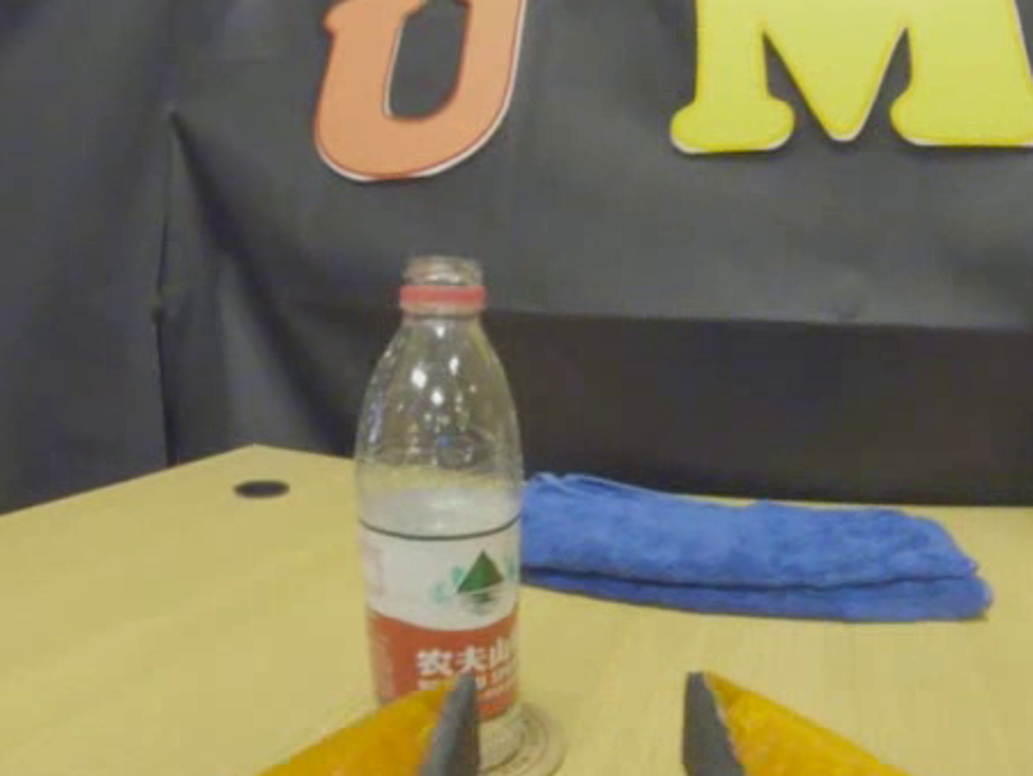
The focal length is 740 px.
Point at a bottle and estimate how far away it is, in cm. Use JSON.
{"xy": [435, 424], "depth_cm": 24.2}
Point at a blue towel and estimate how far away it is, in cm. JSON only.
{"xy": [620, 544], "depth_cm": 49.1}
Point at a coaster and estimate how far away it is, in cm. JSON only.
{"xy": [539, 751], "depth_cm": 28.0}
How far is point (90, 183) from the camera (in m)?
0.75
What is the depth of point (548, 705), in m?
0.33
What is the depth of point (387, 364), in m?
0.25
